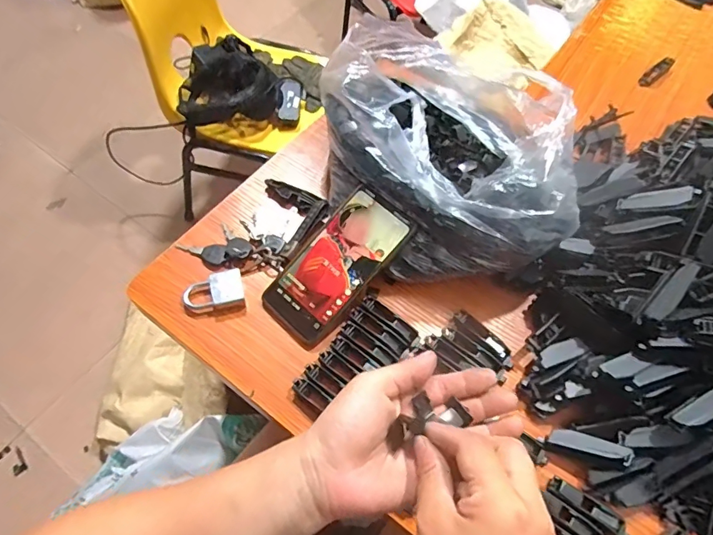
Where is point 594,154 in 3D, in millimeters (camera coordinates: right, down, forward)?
(313, -149, 628)

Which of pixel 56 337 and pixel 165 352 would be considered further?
pixel 56 337

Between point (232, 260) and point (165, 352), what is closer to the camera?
point (232, 260)

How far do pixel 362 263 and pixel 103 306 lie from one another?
1.007 metres

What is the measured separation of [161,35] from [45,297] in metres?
0.711

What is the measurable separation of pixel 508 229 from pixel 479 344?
4.80 inches

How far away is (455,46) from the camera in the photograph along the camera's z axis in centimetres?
126.9

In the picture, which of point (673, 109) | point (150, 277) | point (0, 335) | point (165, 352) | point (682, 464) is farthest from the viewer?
point (0, 335)

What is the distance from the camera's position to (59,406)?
3.249 feet

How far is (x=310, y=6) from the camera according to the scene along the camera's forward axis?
1957 mm

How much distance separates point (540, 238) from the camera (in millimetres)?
459

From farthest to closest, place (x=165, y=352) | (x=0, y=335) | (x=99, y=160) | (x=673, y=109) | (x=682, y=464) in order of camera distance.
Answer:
(x=99, y=160) → (x=0, y=335) → (x=165, y=352) → (x=673, y=109) → (x=682, y=464)

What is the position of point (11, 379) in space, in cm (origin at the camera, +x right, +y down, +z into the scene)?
(-83.5, 27.2, 109.4)

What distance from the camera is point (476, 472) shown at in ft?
0.818

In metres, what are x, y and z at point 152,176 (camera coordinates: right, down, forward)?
(-0.612, -0.271, 1.370)

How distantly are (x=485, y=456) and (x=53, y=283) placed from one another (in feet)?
4.132

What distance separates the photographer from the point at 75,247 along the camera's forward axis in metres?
1.217

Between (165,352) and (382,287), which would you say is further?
(165,352)

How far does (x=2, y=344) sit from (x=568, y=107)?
4.217ft

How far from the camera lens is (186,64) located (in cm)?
105.0

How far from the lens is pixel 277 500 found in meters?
0.272

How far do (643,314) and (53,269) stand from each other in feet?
4.241

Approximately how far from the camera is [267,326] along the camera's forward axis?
0.480 metres
